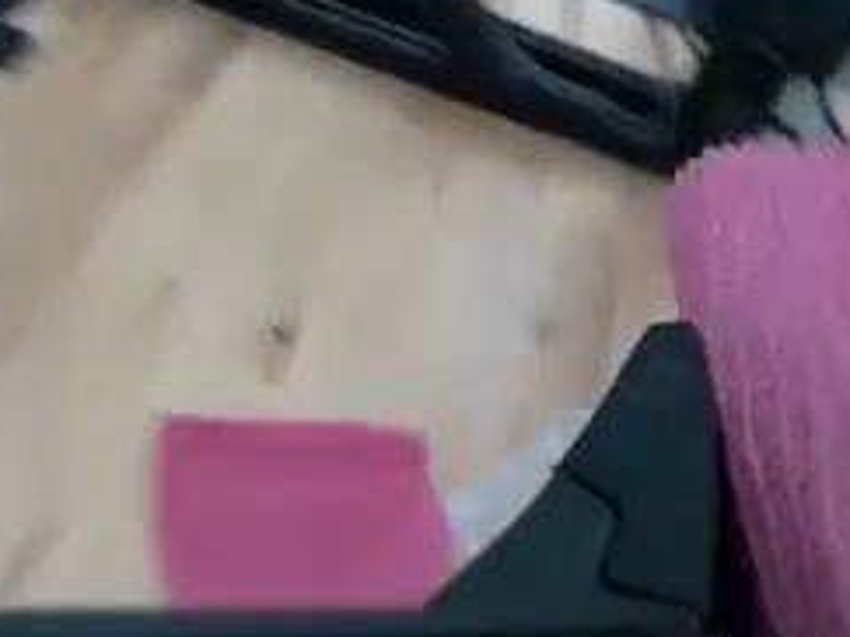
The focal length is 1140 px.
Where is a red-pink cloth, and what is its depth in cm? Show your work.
Position in the image: (299, 509)
Edge pixels: (154, 511), (447, 524)
Span in pixels = √((447 - 154)² + (524 - 511)²) = 293 px
Physical span ≈ 10.1 cm
Depth = focal length × physical span / span in pixels = 1140 × 10.1 / 293 = 39.3 cm
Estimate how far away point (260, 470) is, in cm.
40.3
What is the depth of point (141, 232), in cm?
46.8
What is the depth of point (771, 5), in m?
0.58
